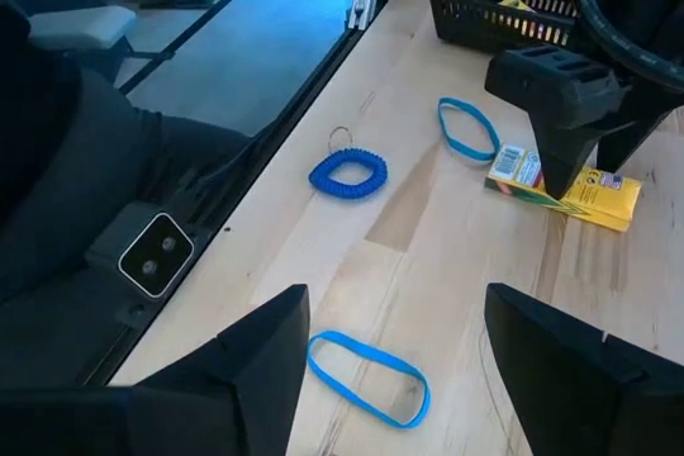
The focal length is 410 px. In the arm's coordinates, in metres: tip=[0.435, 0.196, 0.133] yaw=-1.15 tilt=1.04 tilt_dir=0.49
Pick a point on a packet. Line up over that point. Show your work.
Packet: pixel (593, 196)
Spot straight below the gripper: (417, 422)
Gap right in the image: about 0.125 m
Gap up in the image: about 0.132 m
Image right, in the arm's axes = (cos(yaw), sin(yaw)) = (cos(-1.15), sin(-1.15)) = (0.408, -0.913)
Image up, in the arm's axes = (-sin(yaw), cos(yaw)) = (0.913, 0.408)
Move = gap right * image right + gap up * image up = 0.125 * (0.408, -0.913) + 0.132 * (0.913, 0.408) = (0.172, -0.060) m
Goal = tip + move = (0.435, 0.196) + (0.172, -0.060) = (0.607, 0.136) m
Length of the move = sqrt(0.172^2 + (-0.060)^2) = 0.182 m
Already lined up (within 0.02 m)? 0.182 >= 0.02, so no
